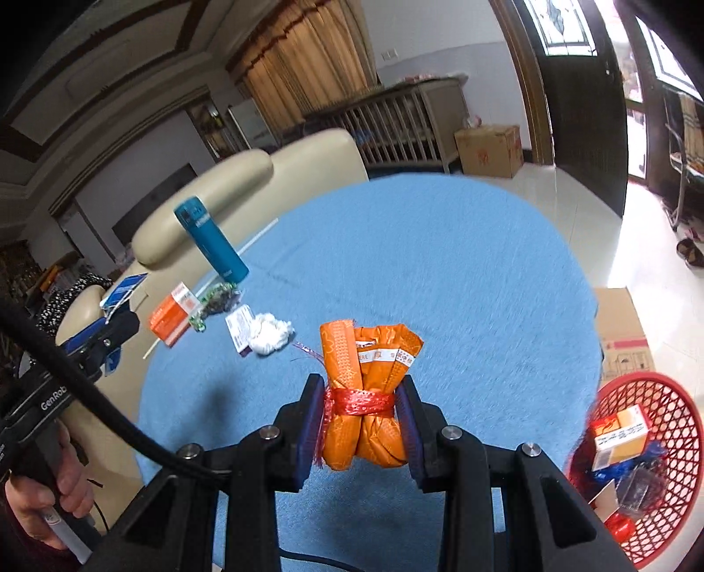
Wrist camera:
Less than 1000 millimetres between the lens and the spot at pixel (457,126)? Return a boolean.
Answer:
False
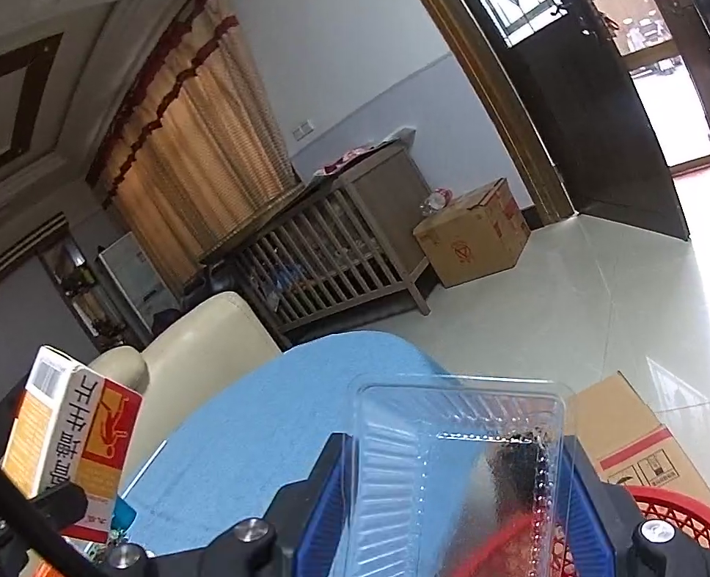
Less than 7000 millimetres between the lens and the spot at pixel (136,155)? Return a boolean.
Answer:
True
